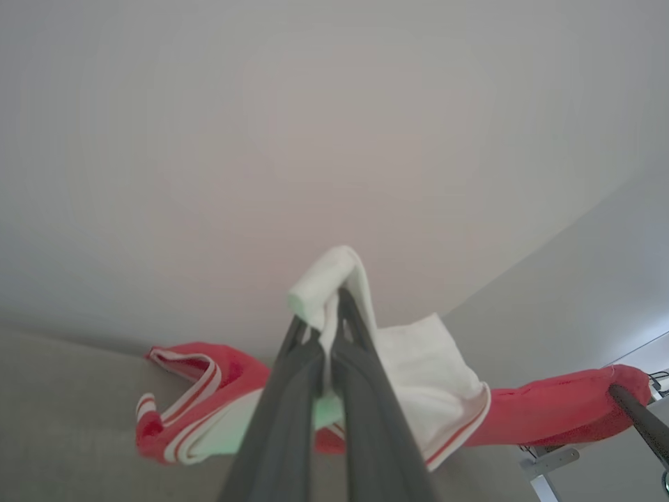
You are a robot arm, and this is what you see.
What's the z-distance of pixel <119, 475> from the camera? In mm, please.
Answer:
179
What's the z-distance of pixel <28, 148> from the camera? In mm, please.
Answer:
282
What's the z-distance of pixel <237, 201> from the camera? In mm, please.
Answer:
366
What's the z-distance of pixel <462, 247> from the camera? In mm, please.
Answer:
503
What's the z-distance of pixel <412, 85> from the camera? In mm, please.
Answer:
334
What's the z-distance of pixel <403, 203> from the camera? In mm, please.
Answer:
423
